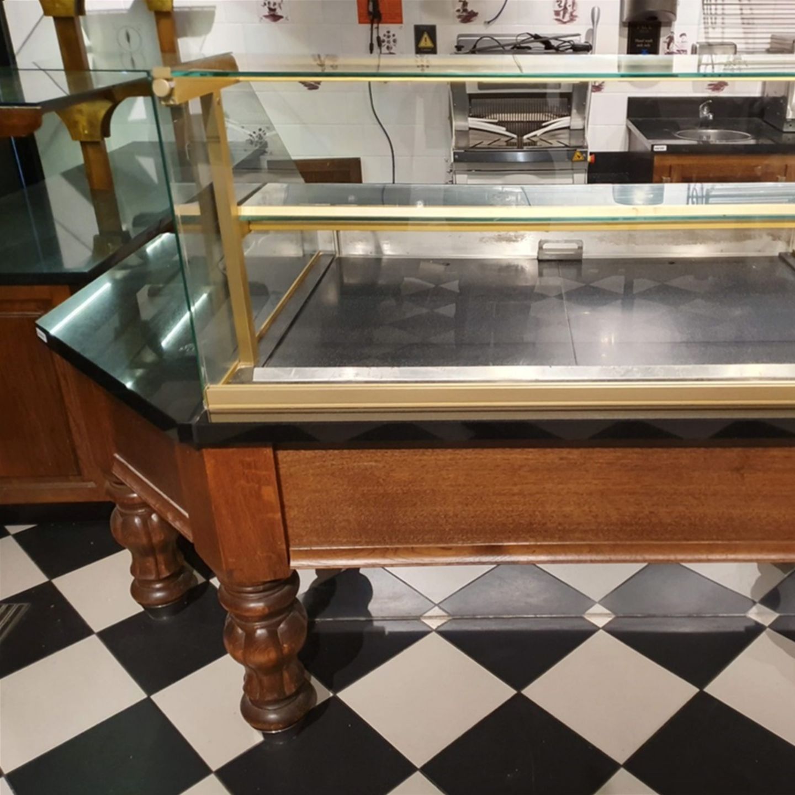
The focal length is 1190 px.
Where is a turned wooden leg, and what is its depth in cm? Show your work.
Pixel: (269, 650)
Edges: (259, 584), (282, 729)
Size in the image = √((282 - 259)² + (729 - 584)²) = 147 px
Actual size ≈ 26.5 cm
Distance = focal length × actual size / size in the image = 1190 × 26.5 / 147 = 214.5 cm
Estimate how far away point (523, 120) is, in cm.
357.5
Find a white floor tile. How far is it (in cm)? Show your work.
Pixel: (610, 695)
Edges: (534, 680), (680, 706)
Size in the image = √((680 - 534)² + (706 - 680)²) = 148 px
Actual size ≈ 30.4 cm
Distance = focal length × actual size / size in the image = 1190 × 30.4 / 148 = 244.4 cm
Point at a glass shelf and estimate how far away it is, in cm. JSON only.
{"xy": [578, 203], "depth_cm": 211.2}
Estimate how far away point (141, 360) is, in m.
2.130
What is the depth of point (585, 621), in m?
2.670
